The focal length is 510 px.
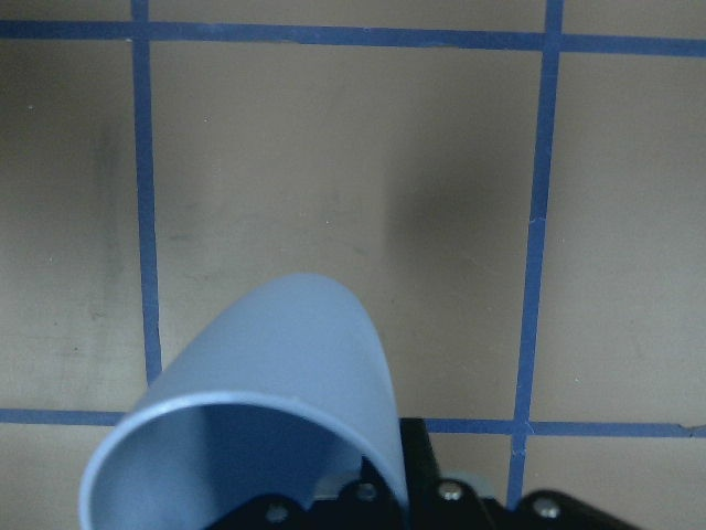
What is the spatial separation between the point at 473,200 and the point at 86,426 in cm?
28.5

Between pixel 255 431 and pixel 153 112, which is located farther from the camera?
pixel 153 112

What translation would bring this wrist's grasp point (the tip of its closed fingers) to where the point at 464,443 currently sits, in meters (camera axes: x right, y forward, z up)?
(0.060, 0.174, -0.057)

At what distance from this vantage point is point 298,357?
131 millimetres

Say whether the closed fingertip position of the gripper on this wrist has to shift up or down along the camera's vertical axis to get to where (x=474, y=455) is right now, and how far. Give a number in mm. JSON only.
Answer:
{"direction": "down", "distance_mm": 66}

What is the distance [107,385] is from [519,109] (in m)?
0.305

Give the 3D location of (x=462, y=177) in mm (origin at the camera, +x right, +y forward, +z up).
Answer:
(64, 304, 53)

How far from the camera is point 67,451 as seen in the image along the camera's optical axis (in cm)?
33.4

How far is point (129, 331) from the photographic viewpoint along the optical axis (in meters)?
0.320

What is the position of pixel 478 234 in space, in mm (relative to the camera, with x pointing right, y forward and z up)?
(75, 311, 19)

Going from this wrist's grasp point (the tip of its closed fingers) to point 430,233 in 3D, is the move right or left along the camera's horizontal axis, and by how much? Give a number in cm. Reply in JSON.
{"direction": "right", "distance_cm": 3.4}

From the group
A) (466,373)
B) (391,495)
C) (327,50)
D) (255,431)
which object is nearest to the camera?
(391,495)

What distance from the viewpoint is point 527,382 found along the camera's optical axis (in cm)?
32.7

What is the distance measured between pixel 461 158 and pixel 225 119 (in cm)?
14.0

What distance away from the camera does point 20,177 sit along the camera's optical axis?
11.93 inches

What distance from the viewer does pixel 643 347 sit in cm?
32.4

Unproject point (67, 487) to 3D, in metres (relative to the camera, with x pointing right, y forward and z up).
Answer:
(-0.190, 0.339, -0.147)

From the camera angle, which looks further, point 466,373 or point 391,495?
point 466,373

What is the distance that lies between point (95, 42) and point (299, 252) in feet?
0.543

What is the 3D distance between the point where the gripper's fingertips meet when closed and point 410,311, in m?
0.163

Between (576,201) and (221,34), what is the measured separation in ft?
0.751

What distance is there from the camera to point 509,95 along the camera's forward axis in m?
0.297

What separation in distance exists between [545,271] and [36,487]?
0.360 m

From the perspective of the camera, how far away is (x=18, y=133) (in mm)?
298

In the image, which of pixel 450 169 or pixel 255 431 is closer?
pixel 255 431

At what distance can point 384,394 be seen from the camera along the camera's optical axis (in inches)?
6.20

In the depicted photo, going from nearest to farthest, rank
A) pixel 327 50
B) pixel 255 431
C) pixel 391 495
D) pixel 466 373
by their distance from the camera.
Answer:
pixel 391 495 → pixel 255 431 → pixel 327 50 → pixel 466 373
